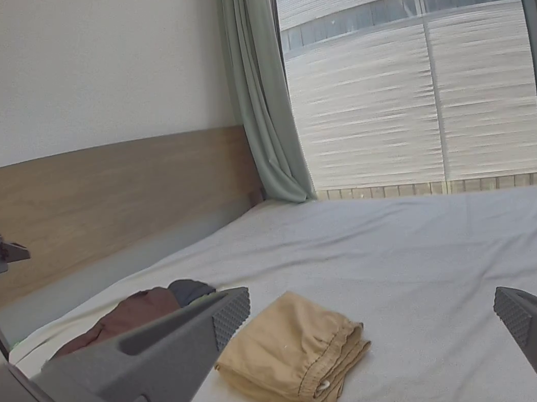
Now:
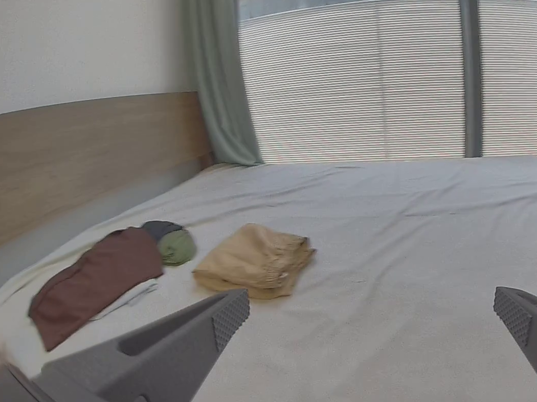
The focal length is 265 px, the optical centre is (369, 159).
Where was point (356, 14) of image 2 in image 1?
[404, 32]
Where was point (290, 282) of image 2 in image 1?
[333, 393]
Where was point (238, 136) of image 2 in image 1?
[287, 170]
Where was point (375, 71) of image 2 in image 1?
[429, 87]
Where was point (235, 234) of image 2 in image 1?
[269, 309]
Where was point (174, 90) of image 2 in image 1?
[218, 125]
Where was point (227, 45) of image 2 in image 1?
[270, 74]
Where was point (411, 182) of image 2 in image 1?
[488, 223]
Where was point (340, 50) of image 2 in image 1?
[393, 69]
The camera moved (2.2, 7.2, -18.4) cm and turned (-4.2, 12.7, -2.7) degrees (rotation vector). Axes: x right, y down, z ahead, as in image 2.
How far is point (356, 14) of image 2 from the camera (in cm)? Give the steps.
In image 1: (404, 32)
Lens distortion: too large to triangulate
Estimated depth ≈ 143.5 cm
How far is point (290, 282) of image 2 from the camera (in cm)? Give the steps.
In image 1: (333, 393)
Lens distortion: too large to triangulate
Estimated depth ≈ 51.1 cm
